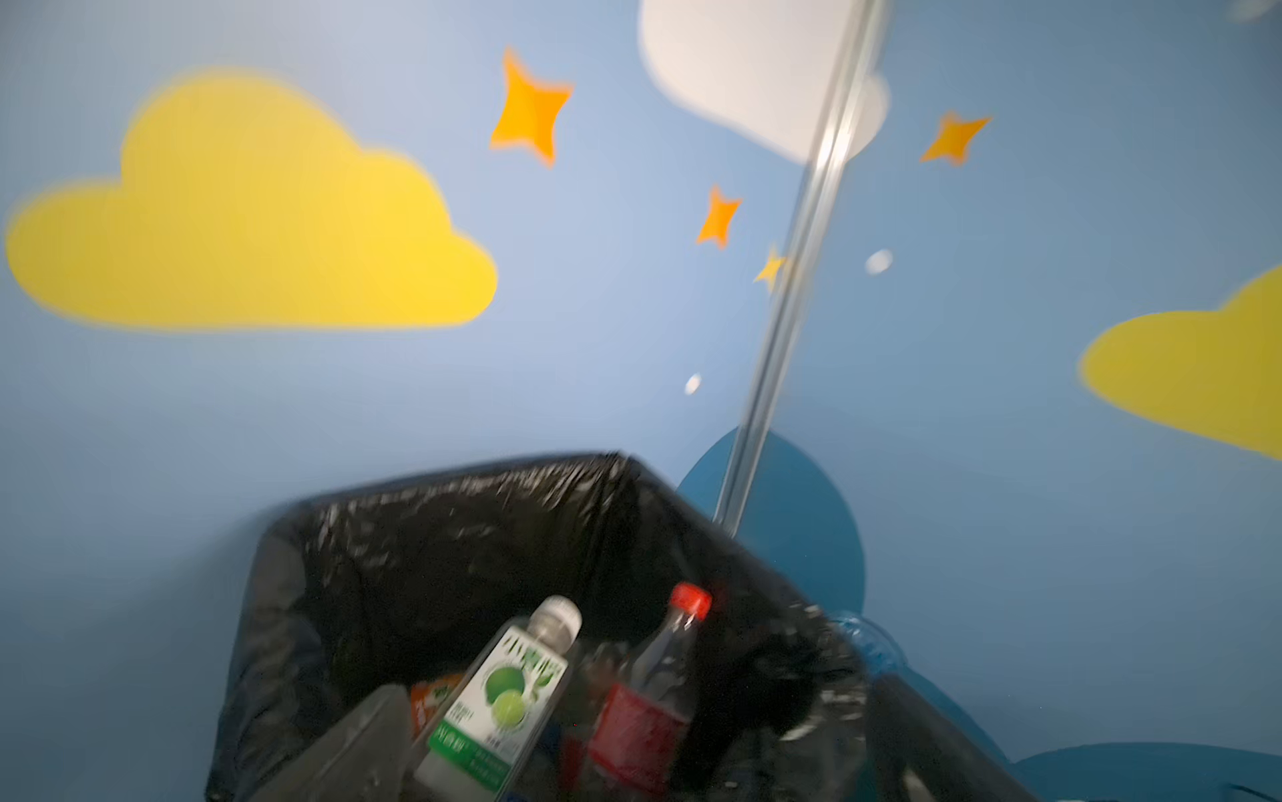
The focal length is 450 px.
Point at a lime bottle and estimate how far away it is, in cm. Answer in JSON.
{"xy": [474, 747], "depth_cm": 26.6}
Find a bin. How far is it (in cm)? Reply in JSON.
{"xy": [394, 572], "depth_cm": 34.7}
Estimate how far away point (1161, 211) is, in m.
0.41
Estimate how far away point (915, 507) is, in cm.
59.6
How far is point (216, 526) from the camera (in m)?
0.31
